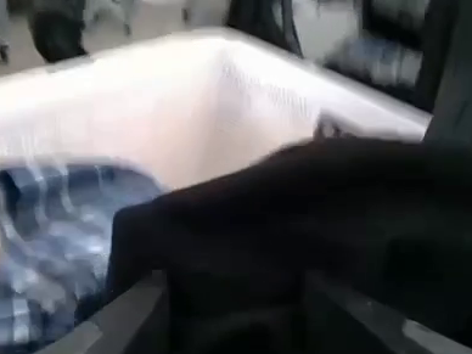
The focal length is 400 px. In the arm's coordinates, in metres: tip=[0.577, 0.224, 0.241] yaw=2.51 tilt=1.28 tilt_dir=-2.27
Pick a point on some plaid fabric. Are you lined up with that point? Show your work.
Plaid fabric: pixel (57, 202)
Spot straight below the gripper: (234, 288)
Offset right in the image ≈ -0.071 m
Offset up in the image ≈ 0.088 m
Image right, in the arm's axes = (cos(yaw), sin(yaw)) = (cos(2.51), sin(2.51)) = (-0.807, 0.590)
Image up, in the arm's axes = (-sin(yaw), cos(yaw)) = (-0.590, -0.807)
Move = offset right × image right + offset up × image up = -0.071 × (-0.807, 0.590) + 0.088 × (-0.590, -0.807) = (0.005, -0.113) m
New position = tip + move = (0.577, 0.224) + (0.005, -0.113) = (0.582, 0.111) m
Distance to move = √(0.005² + (-0.113)²) = 0.113 m
Lined up (within 0.02 m)? 0.113 ≥ 0.02, so no
